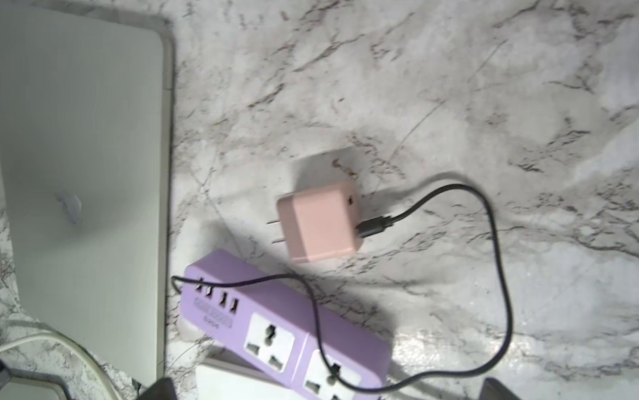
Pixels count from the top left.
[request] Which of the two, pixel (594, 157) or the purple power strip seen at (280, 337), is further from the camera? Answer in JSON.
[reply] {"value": "purple power strip seen at (280, 337)"}
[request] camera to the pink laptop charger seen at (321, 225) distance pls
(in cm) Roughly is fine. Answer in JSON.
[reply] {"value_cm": 19}
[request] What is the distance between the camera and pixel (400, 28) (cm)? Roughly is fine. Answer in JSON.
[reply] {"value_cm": 18}
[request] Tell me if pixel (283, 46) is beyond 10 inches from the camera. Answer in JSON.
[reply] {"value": false}
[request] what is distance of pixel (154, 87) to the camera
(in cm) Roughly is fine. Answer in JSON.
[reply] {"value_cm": 23}
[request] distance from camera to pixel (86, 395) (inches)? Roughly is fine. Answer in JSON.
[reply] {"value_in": 15}
